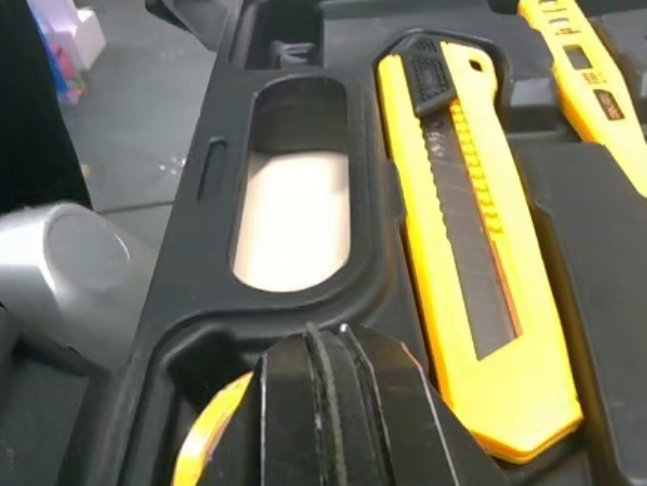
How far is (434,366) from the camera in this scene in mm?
112

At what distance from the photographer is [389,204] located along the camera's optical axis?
0.140 m

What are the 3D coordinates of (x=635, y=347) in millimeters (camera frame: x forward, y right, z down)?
(104, 56, 19)

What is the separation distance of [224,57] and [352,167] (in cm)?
7.9

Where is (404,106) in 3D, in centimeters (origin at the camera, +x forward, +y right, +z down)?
(17.4, 2.3, -4.0)

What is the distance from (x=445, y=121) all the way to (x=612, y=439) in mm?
97

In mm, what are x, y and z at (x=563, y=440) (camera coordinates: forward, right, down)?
(99, 41, 34)

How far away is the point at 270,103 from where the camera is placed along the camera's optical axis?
0.181 metres

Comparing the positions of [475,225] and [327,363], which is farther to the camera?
[475,225]

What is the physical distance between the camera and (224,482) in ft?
0.197

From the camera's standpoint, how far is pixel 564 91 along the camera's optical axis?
0.172 metres

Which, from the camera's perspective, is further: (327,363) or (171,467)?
(171,467)

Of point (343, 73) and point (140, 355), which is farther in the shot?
point (343, 73)

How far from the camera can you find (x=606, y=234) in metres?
0.125

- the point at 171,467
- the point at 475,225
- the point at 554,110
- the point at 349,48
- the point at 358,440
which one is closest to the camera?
the point at 358,440

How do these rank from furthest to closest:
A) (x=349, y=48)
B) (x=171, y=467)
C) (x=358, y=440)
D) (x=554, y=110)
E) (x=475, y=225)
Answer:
(x=349, y=48), (x=554, y=110), (x=475, y=225), (x=171, y=467), (x=358, y=440)

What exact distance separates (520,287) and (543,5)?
13.4cm

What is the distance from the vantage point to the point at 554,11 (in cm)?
20.8

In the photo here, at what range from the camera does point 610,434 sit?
0.094 m

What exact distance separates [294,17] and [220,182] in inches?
4.74

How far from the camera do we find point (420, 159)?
6.04 inches

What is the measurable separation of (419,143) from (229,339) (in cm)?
7.8
